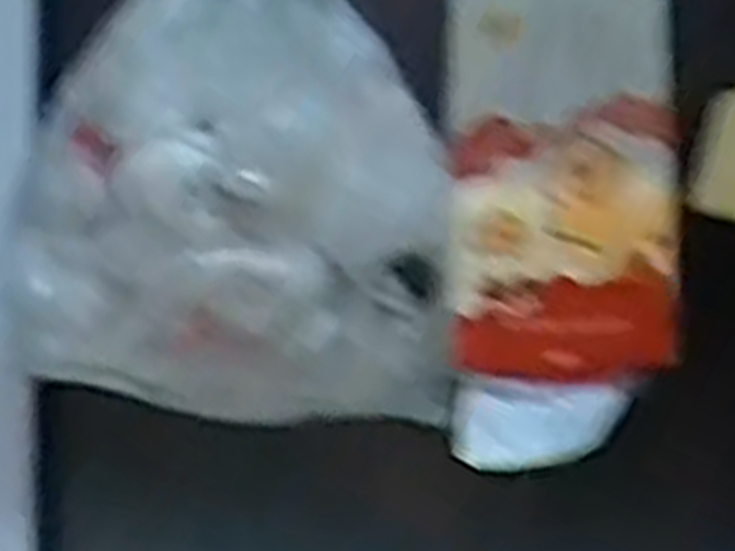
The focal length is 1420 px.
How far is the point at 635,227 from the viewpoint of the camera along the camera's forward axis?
2.837 feet

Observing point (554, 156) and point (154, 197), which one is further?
point (554, 156)

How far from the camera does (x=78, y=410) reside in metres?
1.069

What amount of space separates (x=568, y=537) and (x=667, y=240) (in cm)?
33.1

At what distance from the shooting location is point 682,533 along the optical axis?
1082 millimetres

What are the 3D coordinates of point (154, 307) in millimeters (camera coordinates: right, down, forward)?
(-119, 18, 792)

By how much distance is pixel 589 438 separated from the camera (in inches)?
34.44

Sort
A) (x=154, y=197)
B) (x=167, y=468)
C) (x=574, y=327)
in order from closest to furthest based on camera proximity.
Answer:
1. (x=154, y=197)
2. (x=574, y=327)
3. (x=167, y=468)

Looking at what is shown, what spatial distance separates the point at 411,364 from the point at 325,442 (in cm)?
26.4

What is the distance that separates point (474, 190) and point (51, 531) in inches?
19.36

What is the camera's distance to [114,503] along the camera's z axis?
1114 mm

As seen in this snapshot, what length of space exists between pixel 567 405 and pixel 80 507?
43.7 cm

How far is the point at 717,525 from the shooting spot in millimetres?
1069

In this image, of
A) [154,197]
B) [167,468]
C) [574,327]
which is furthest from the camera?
[167,468]

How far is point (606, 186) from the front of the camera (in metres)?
0.856

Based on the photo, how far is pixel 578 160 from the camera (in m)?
0.857

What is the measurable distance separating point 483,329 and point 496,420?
5.8 centimetres

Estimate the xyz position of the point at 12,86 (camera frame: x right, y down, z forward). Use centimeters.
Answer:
(-22.6, -12.1, 88.8)

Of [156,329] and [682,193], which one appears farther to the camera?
[682,193]

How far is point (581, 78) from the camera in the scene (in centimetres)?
95.4

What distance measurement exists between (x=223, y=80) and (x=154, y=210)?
0.266 ft

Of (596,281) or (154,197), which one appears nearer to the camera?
(154,197)

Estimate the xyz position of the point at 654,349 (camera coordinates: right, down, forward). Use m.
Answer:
(0.171, 0.044, 0.874)
